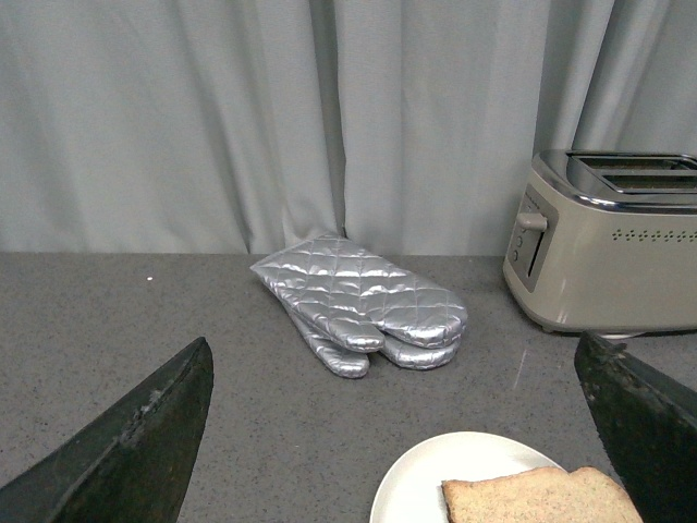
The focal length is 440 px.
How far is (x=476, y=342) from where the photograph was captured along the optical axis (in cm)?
52.5

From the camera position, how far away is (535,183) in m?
0.50

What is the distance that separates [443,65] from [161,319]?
0.48 m

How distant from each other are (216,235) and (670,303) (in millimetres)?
607

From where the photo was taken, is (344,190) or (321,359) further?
(344,190)

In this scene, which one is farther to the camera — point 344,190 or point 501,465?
point 344,190

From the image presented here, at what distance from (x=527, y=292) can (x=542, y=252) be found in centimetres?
6.3

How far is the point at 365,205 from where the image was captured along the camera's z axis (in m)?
0.62

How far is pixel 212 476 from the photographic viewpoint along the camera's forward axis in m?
0.37

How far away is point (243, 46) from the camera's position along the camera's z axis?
531mm

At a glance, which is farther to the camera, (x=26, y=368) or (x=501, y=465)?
(x=26, y=368)

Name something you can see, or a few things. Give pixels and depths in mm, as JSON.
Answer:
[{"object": "plate", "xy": [436, 484], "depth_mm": 366}]

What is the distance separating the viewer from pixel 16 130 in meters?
0.57

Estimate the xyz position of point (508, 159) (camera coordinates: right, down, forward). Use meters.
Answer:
(0.222, -0.150, 0.601)

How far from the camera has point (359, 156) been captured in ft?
1.89

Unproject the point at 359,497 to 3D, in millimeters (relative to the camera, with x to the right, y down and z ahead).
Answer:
(10, 190, 358)

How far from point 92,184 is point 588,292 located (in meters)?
0.67

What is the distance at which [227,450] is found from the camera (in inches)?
15.32
